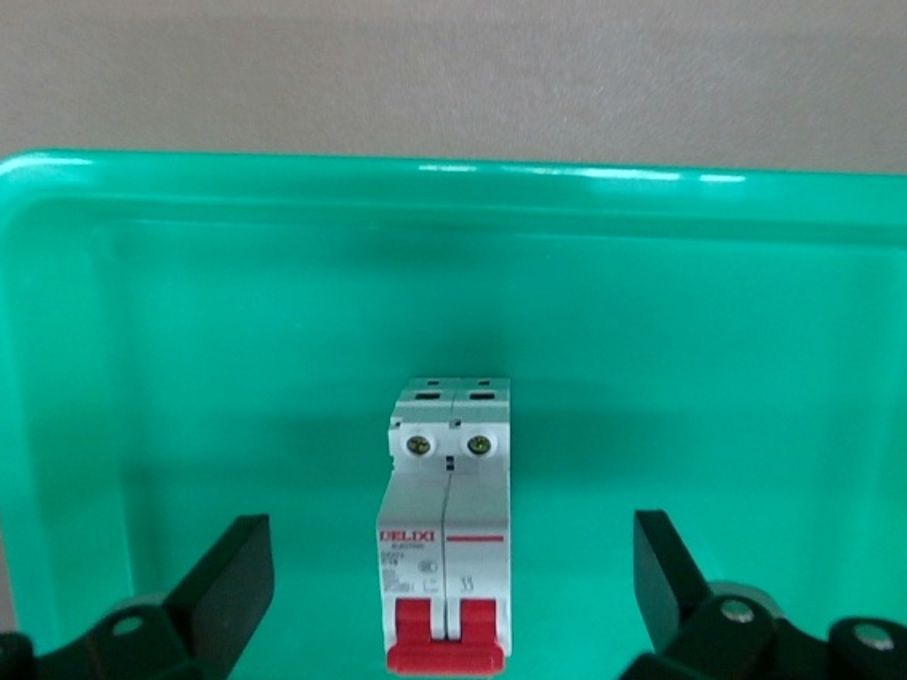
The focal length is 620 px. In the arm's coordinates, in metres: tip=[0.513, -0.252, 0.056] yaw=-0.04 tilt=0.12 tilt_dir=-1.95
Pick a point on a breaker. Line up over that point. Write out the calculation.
Breaker: at (448, 536)
Spot straight below the gripper: (452, 523)
Offset right in the picture ≈ -0.001 m
Offset up in the picture ≈ -0.003 m
Picture right, in the arm's axes = (cos(yaw), sin(yaw)) = (cos(-0.04), sin(-0.04)) = (0.999, -0.040)
Picture up, in the arm's axes = (-sin(yaw), cos(yaw)) = (0.040, 0.999)
Move = offset right · picture right + offset up · picture up = -0.001 · (0.999, -0.040) + (-0.003) · (0.040, 0.999) = (-0.001, -0.003) m
New position = tip + move = (0.513, -0.252) + (-0.001, -0.003) = (0.512, -0.255) m
Length of the move = √((-0.001)² + (-0.003)²) = 0.003 m
Lined up before the move (within 0.02 m)? 0.003 < 0.02, so yes
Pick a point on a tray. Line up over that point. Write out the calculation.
Tray: at (811, 328)
Spot straight below the gripper: (452, 523)
Offset right in the picture ≈ 0.120 m
Offset up in the picture ≈ 0.035 m
Picture right, in the arm's axes = (cos(yaw), sin(yaw)) = (cos(-0.04), sin(-0.04)) = (0.999, -0.040)
Picture up, in the arm's axes = (-sin(yaw), cos(yaw)) = (0.040, 0.999)
Move = offset right · picture right + offset up · picture up = 0.120 · (0.999, -0.040) + 0.035 · (0.040, 0.999) = (0.121, 0.030) m
New position = tip + move = (0.513, -0.252) + (0.121, 0.030) = (0.634, -0.222) m
Length of the move = √(0.121² + 0.030²) = 0.125 m
Lined up before the move (within 0.02 m)? 0.125 ≥ 0.02, so no
